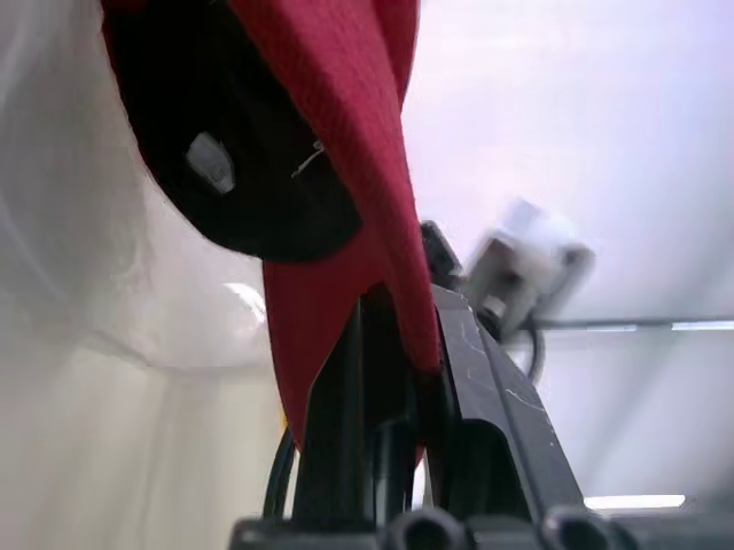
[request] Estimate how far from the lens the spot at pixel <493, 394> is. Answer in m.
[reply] 0.063 m.
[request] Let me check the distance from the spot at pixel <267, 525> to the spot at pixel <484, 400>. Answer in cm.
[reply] approx 3.2 cm
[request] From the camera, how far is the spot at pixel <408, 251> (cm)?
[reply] Approximately 6.1 cm.
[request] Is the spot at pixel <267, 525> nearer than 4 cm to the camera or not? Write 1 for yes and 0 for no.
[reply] 0
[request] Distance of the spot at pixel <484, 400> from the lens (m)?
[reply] Looks like 0.062 m.
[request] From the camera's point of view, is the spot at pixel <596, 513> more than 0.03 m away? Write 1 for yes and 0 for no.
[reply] 1
